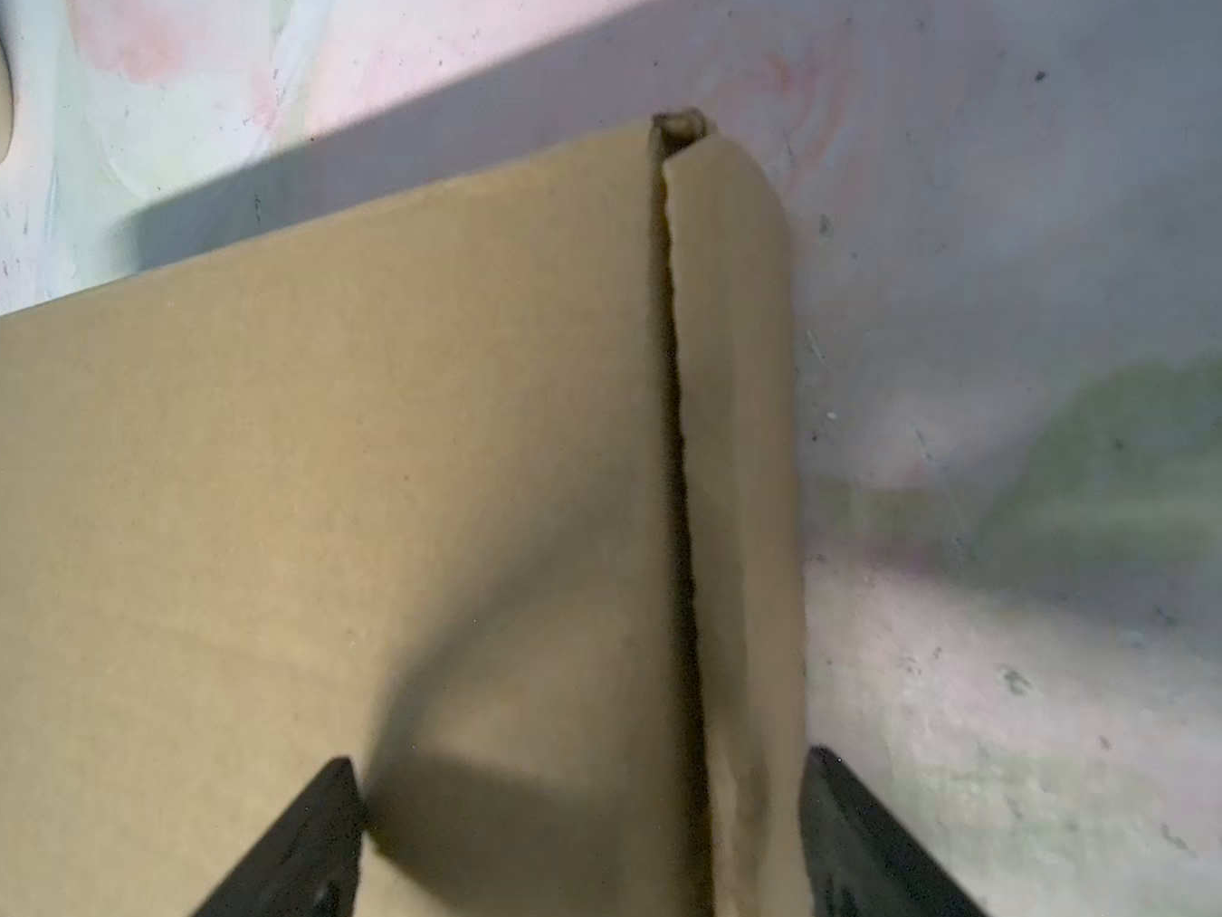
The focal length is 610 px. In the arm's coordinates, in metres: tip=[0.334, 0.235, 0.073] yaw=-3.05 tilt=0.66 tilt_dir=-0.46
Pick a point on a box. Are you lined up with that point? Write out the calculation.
Box: pixel (374, 479)
Going straight down, the gripper lands at: (571, 776)
Error right in the picture ≈ -0.041 m
Error up in the picture ≈ 0.040 m
Picture right, in the arm's axes = (cos(yaw), sin(yaw)) = (cos(-3.05), sin(-3.05)) = (-0.996, -0.091)
Picture up, in the arm's axes = (-sin(yaw), cos(yaw)) = (0.091, -0.996)
Move = error right · picture right + error up · picture up = -0.041 · (-0.996, -0.091) + 0.040 · (0.091, -0.996) = (0.044, -0.036) m
Target = tip + move = (0.334, 0.235) + (0.044, -0.036) = (0.378, 0.199) m
Length of the move = √(0.044² + (-0.036)²) = 0.057 m
Lined up (within 0.02 m)? 0.057 ≥ 0.02, so no
